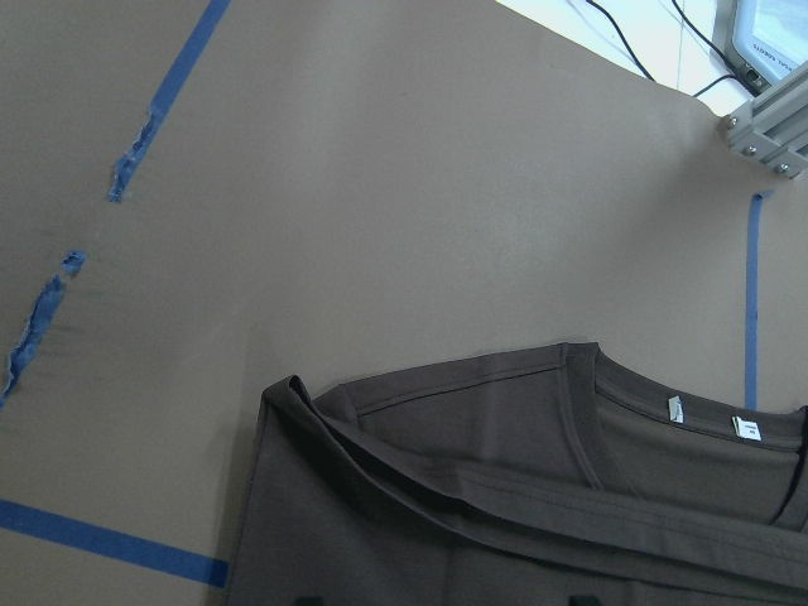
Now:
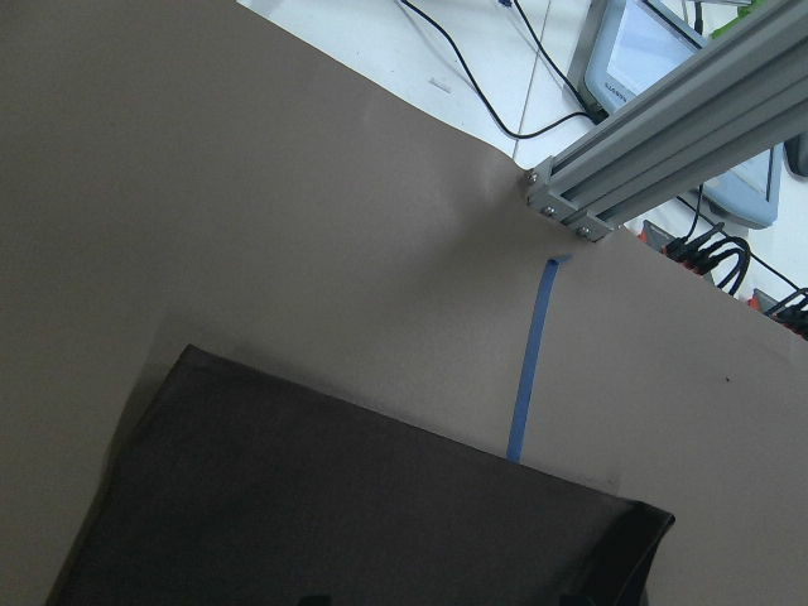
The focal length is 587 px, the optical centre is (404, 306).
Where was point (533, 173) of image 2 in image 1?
[731, 118]
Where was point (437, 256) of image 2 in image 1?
[661, 194]
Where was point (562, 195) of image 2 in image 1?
[765, 133]
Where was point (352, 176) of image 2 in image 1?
[584, 128]
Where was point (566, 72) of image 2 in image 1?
[711, 39]
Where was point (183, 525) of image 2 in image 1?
[510, 411]
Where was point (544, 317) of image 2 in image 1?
[757, 246]
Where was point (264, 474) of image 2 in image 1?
[560, 373]
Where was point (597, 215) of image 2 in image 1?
[797, 150]
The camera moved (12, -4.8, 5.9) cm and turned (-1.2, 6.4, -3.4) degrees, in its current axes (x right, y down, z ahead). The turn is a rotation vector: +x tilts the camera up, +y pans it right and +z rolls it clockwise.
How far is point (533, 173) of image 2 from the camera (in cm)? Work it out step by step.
Same point in image 1: (731, 118)
Lens distortion: small
Corrected for the turn = (731, 118) rotated by (1.2, -6.4, 3.4) degrees = (662, 132)
Parallax in x = 662 - 533 = 129 px
Pixels from centre = 662 - 404 = 258 px
Depth = (focal length * move right - pixels from centre * move ahead) / parallax = (587 * 12 - 258 * 5.9) / 129 = (7044 - 1522.2) / 129 = 5521.8 / 129 = 42.8 cm
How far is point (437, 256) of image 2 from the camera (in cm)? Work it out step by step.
Same point in image 1: (661, 194)
Lens distortion: small
Corrected for the turn = (661, 194) rotated by (1.2, -6.4, 3.4) degrees = (593, 199)
Parallax in x = 593 - 437 = 156 px
Pixels from centre = 593 - 404 = 189 px
Depth = (focal length * move right - pixels from centre * move ahead) / parallax = (587 * 12 - 189 * 5.9) / 156 = (7044 - 1115.1) / 156 = 5928.9 / 156 = 38.0 cm
